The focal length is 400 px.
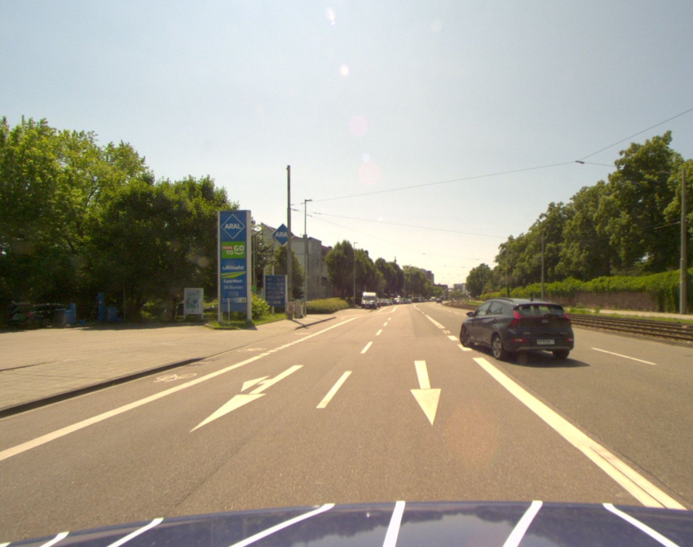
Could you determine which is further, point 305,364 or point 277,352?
point 277,352

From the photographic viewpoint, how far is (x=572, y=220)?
193 ft

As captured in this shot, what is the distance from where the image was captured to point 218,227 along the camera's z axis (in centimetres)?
3056

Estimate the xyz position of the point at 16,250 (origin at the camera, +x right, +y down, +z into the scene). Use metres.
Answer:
(-22.14, -1.39, 31.33)

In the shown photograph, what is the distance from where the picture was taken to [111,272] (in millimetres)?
28493

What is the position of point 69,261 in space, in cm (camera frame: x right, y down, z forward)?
(-1917, -64, 3179)

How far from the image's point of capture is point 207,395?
26.2 ft

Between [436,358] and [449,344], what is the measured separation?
10.3 ft

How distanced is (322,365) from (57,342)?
13.5 meters

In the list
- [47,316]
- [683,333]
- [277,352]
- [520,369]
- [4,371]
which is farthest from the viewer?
[47,316]

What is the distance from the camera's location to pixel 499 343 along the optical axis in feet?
29.9

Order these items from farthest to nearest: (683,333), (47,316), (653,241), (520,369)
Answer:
(653,241) → (47,316) → (683,333) → (520,369)

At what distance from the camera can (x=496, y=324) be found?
9.22m

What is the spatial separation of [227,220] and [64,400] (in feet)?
61.8

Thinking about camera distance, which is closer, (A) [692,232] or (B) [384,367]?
(B) [384,367]

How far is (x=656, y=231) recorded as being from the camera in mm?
33799

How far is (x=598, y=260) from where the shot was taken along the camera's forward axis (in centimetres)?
4500

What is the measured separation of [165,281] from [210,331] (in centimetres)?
1081

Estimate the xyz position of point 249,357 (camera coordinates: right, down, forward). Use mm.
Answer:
(-2949, 2697, 13145)

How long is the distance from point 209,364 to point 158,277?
2047cm

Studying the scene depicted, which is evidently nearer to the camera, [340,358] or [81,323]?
[340,358]

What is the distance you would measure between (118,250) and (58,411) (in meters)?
24.6

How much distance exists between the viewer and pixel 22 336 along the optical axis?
73.4 ft
